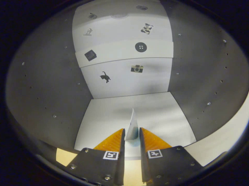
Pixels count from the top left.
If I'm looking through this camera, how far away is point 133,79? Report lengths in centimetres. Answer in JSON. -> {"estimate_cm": 32.4}
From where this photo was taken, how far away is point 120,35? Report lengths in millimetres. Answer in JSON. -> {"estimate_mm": 223}
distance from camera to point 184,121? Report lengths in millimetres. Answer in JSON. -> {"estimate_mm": 192}
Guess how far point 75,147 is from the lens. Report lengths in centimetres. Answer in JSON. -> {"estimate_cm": 16.3}
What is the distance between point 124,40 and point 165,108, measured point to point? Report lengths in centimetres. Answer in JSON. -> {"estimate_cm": 29.7}
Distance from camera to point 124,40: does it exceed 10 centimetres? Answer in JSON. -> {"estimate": true}
